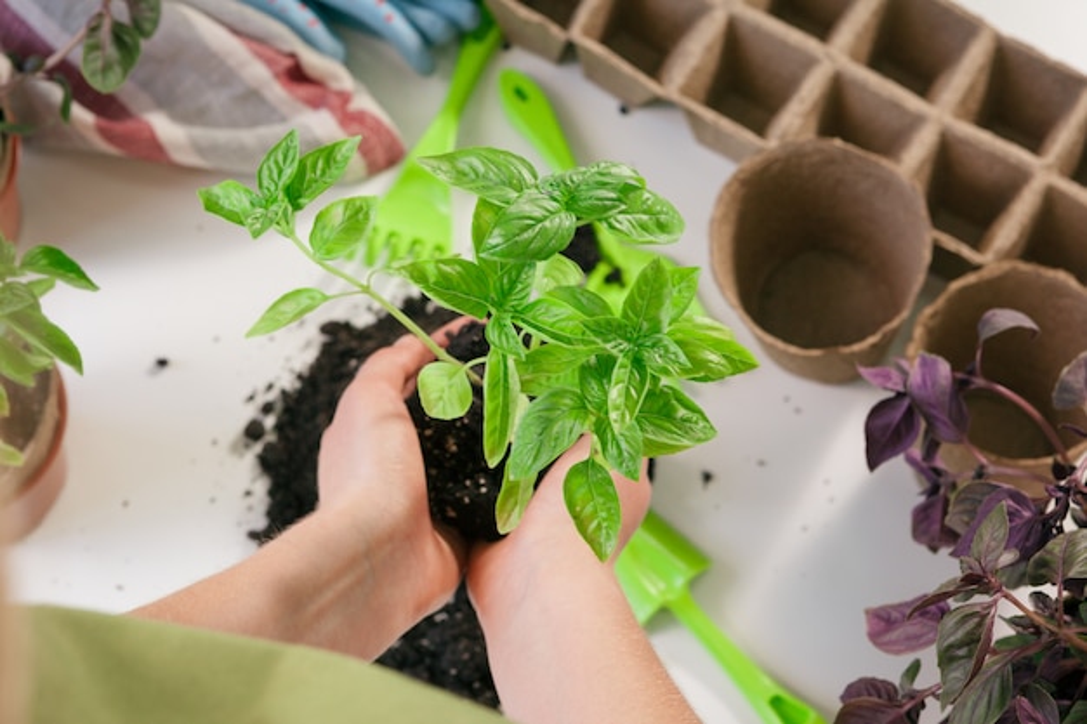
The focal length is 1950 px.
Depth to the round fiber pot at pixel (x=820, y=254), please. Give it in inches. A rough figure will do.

38 in from the camera.

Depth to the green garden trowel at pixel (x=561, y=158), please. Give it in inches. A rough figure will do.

38 in from the camera.

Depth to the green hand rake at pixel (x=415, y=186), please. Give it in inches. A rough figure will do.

38 in from the camera.

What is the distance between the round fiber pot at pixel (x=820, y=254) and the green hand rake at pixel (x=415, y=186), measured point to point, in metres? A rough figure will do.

They're about 0.20 m apart.

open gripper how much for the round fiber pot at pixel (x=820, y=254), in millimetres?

Something like 115 mm.

